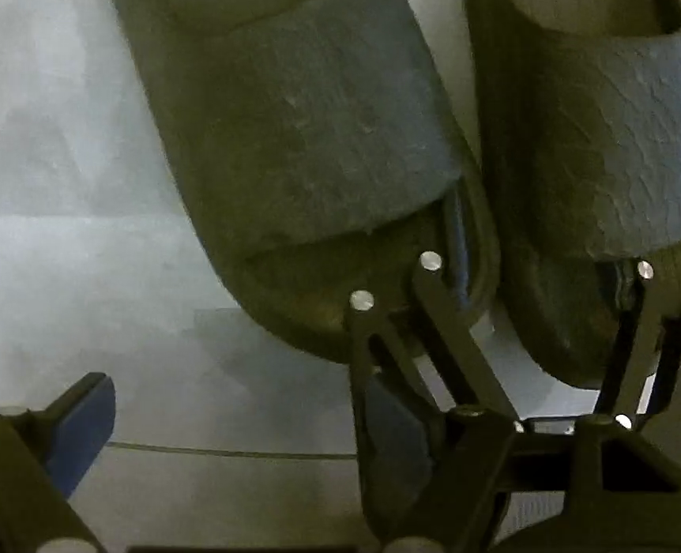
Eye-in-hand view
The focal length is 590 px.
* **true distance the point at (167, 9) to the point at (43, 378):** 16.5 cm
* **true distance the point at (172, 310) to the point at (123, 60):** 11.0 cm
* **true distance the point at (121, 344) to the point at (122, 525):** 8.6 cm
* **the point at (588, 178) vs the point at (172, 310) nearer:** the point at (588, 178)
* **camera depth of the point at (121, 344):** 23.3 cm
* **depth at the point at (43, 378):** 23.2 cm
* **more distant: the point at (122, 525) or the point at (167, 9):** the point at (122, 525)
* **camera range to the point at (123, 60):** 23.0 cm
